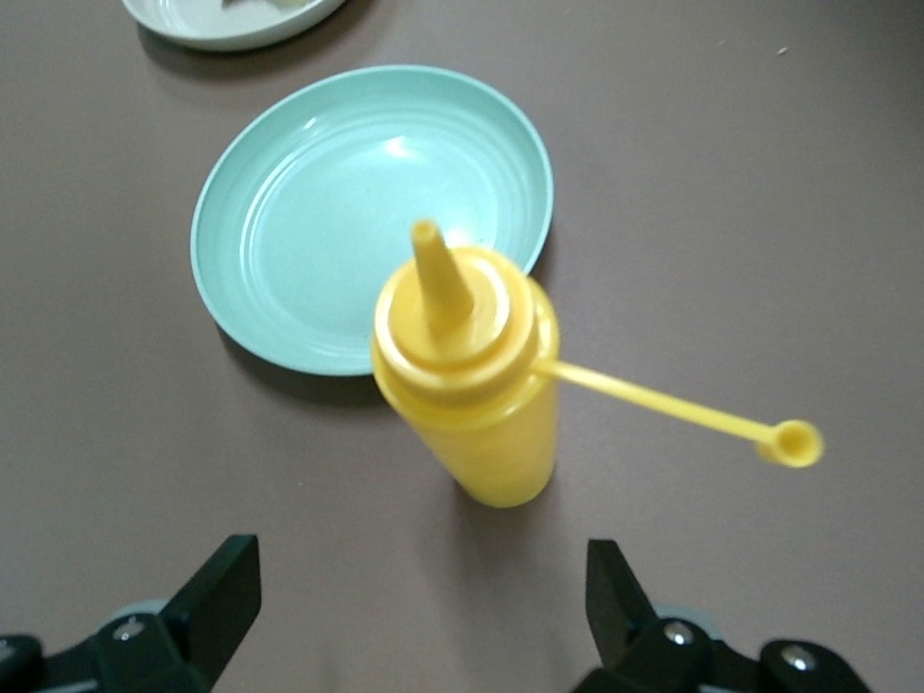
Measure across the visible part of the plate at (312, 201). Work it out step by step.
Real size ≈ 19.8 cm
Opposite edges: (210, 310), (520, 111)
Apparent size = √((520 − 210)² + (310 − 111)²) = 368 px
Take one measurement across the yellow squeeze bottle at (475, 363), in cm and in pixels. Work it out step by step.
Real size ≈ 3.9 cm
Opposite edges: (372, 362), (534, 365)
Apparent size = √((534 − 372)² + (365 − 362)²) = 162 px
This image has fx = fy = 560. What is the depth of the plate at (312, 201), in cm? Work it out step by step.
Depth = focal length × real size / apparent size = 560 × 19.8 / 368 = 30.1 cm
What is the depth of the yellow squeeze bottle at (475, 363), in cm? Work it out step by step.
Depth = focal length × real size / apparent size = 560 × 3.9 / 162 = 13.5 cm
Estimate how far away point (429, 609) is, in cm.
24.2
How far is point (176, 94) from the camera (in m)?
0.393
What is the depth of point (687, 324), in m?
0.278
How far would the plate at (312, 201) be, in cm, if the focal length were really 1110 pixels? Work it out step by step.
Depth = focal length × real size / apparent size = 1110 × 19.8 / 368 = 59.7 cm
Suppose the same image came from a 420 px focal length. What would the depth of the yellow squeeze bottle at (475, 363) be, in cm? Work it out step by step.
Depth = focal length × real size / apparent size = 420 × 3.9 / 162 = 10.1 cm
